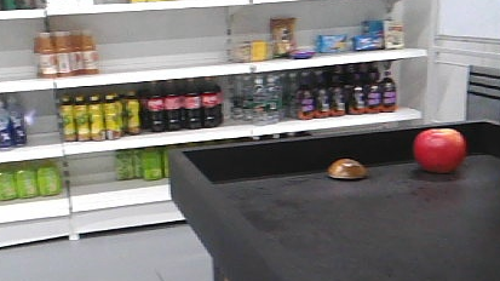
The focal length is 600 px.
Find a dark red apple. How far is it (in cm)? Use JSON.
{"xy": [440, 147], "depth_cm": 115.9}
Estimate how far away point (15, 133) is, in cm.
272.5
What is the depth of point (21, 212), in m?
2.712
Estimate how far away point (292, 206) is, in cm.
104.1
